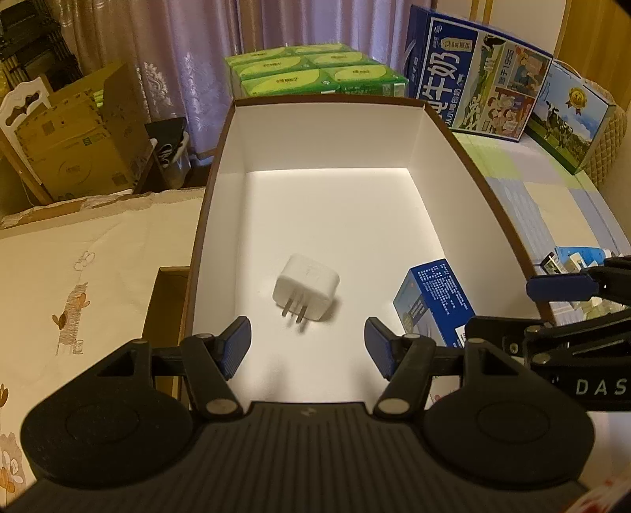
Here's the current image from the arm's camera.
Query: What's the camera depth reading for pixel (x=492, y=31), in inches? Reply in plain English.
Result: 12.1 in, roughly.
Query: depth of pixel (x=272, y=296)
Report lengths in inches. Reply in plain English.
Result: 11.6 in, roughly.
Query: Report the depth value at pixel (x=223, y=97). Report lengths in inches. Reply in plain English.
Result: I'd say 52.3 in.
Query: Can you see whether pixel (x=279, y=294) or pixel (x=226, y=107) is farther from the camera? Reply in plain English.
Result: Pixel (x=226, y=107) is more distant.
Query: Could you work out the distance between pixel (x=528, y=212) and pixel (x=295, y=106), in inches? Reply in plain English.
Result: Roughly 15.3 in.
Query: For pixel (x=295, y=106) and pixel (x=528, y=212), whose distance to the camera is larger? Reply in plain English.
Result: Looks like pixel (x=528, y=212).
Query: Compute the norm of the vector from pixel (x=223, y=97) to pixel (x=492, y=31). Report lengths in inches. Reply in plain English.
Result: Somewhere around 52.7 in.
